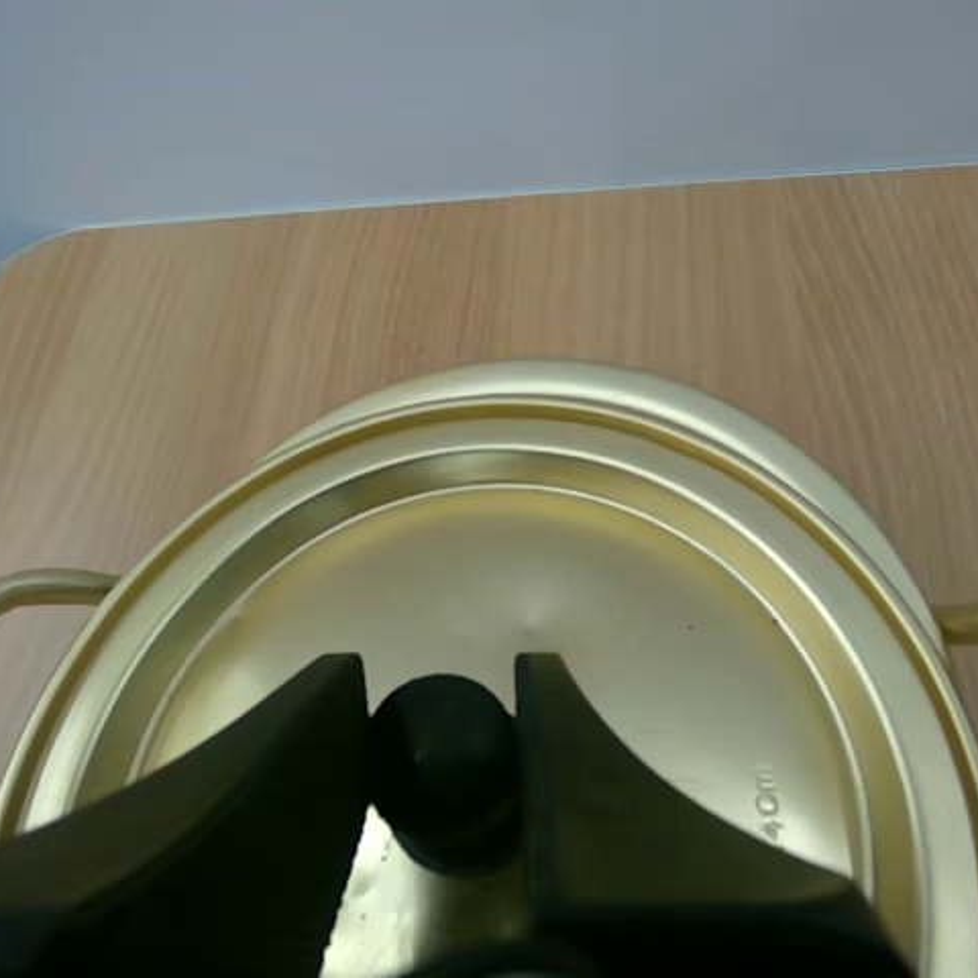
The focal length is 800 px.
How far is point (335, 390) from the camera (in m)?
0.272
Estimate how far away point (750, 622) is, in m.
0.143
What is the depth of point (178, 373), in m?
0.287
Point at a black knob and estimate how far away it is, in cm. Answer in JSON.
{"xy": [447, 775], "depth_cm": 11.3}
